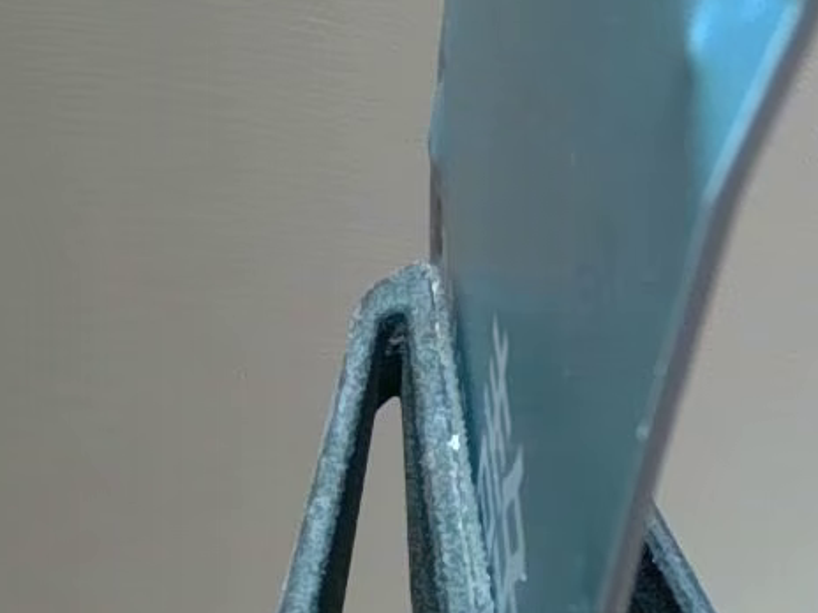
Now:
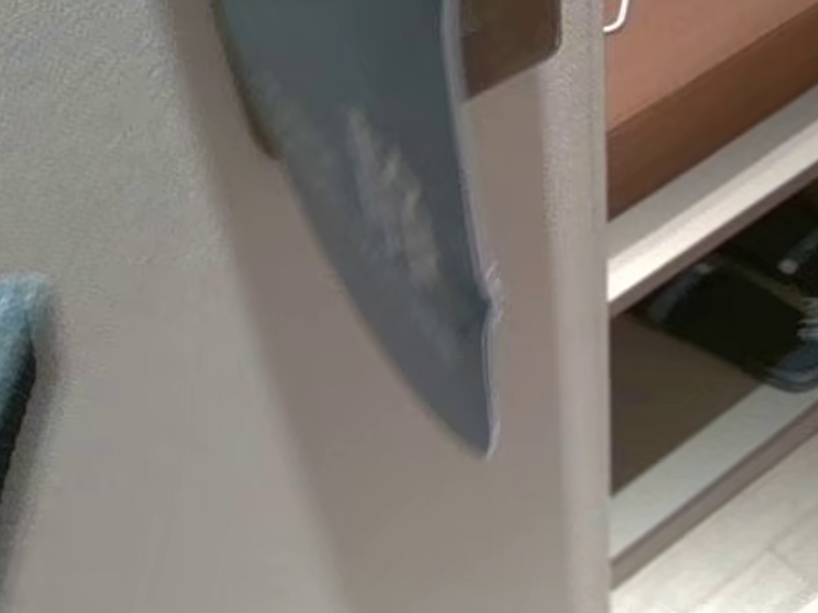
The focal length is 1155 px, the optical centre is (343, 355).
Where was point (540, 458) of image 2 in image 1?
out of view
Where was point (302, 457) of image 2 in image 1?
out of view
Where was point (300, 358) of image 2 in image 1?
out of view
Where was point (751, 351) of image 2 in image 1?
out of view
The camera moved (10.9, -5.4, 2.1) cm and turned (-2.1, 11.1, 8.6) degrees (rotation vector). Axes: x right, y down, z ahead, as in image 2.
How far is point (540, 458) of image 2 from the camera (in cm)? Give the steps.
Same point in image 1: out of view, so can't triangulate
Depth by eye ~ 41.7 cm
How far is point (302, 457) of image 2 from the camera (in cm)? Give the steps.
Same point in image 1: out of view, so can't triangulate
Depth by eye ~ 34.1 cm
